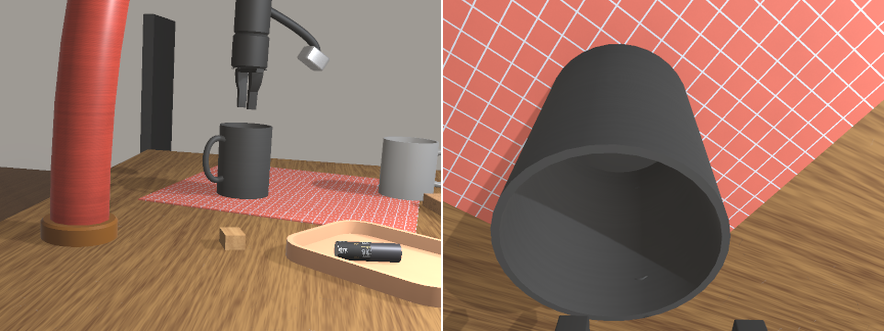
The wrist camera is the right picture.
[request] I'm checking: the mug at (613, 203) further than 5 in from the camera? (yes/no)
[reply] yes
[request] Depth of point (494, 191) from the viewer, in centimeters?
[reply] about 25.4 cm
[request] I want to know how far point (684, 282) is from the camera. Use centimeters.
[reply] about 15.8 cm
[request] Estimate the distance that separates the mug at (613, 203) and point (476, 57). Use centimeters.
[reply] about 11.3 cm
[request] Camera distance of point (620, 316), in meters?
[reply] about 0.157 m
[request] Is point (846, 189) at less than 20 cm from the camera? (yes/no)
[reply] no
